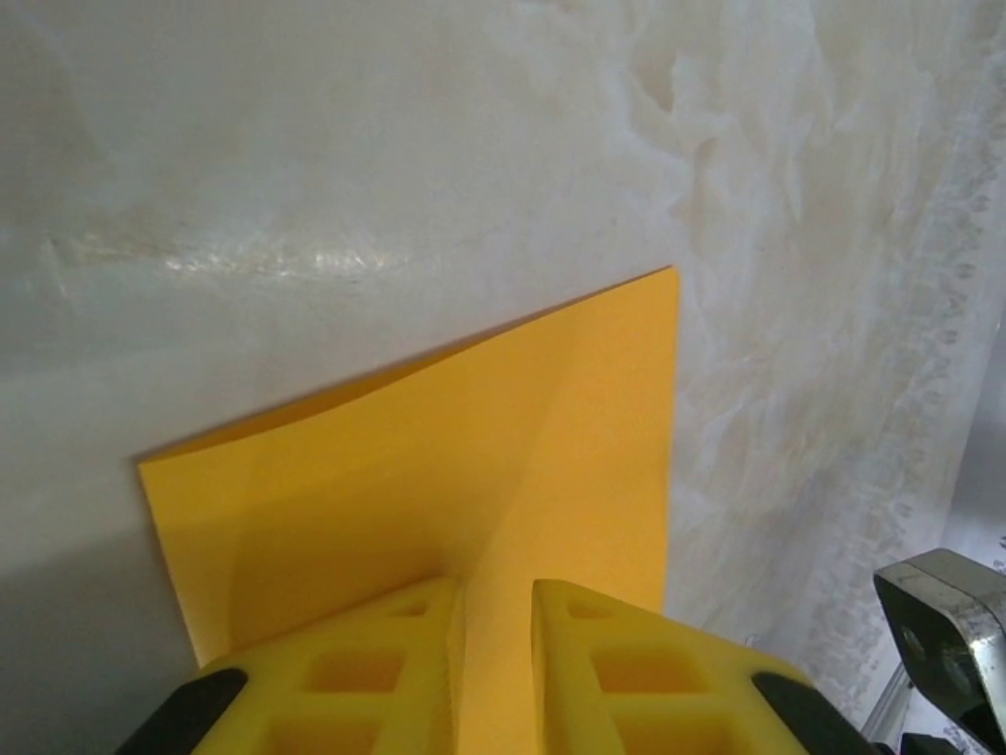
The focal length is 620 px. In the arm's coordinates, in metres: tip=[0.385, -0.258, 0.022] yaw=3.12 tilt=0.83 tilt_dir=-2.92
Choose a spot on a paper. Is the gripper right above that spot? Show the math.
Paper: pixel (500, 463)
Where the gripper would land: (472, 593)
Gap right in the picture ≈ 0.006 m
Gap up in the picture ≈ 0.021 m
Picture right, in the arm's axes = (cos(yaw), sin(yaw)) = (cos(3.12), sin(3.12)) = (-1.000, 0.022)
Picture up, in the arm's axes = (-sin(yaw), cos(yaw)) = (-0.022, -1.000)
Move = gap right × picture right + gap up × picture up = 0.006 × (-1.000, 0.022) + 0.021 × (-0.022, -1.000) = (-0.006, -0.021) m
Goal = tip + move = (0.385, -0.258) + (-0.006, -0.021) = (0.379, -0.279) m
Length of the move = √((-0.006)² + (-0.021)²) = 0.022 m
Lined up (within 0.02 m)? 0.022 ≥ 0.02, so no
